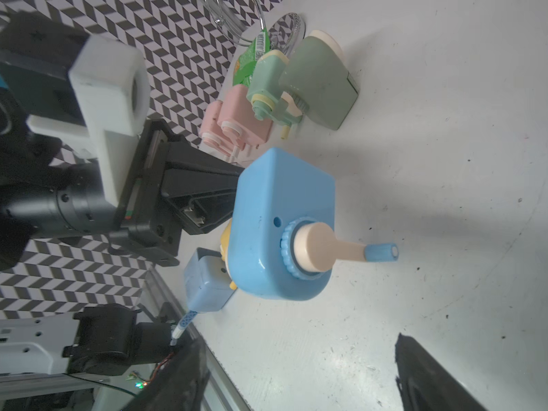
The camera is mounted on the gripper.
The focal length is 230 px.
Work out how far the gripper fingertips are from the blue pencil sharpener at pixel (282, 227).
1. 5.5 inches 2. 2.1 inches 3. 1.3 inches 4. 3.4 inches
2

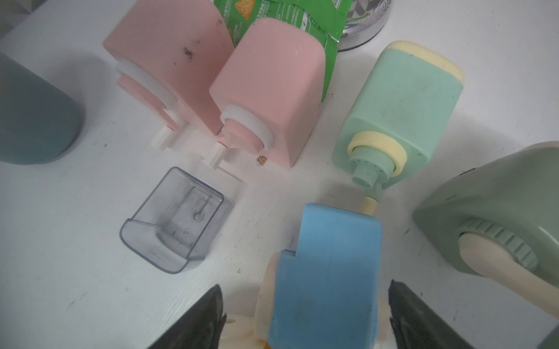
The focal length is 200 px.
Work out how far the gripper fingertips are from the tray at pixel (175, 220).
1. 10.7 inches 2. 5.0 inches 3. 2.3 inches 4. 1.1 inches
2

